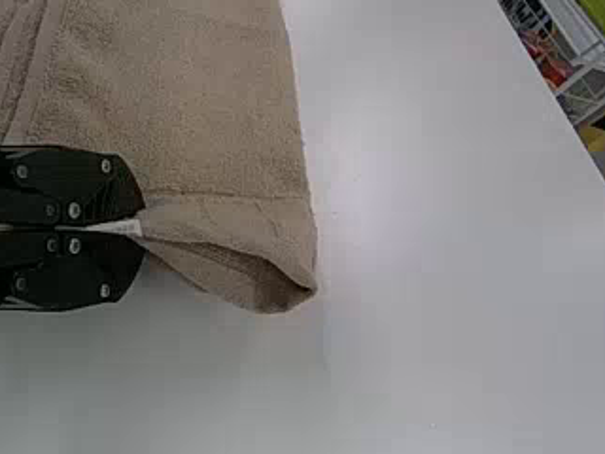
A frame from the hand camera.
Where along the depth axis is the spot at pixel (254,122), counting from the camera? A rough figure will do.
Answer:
Approx. 0.26 m
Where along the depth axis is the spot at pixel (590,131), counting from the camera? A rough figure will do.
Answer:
Approx. 1.96 m
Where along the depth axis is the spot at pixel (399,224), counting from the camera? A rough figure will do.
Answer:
Approx. 0.28 m
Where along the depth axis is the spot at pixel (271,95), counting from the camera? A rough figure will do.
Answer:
Approx. 0.28 m
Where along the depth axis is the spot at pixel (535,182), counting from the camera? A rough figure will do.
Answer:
Approx. 0.38 m
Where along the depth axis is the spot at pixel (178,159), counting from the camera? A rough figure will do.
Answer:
Approx. 0.23 m
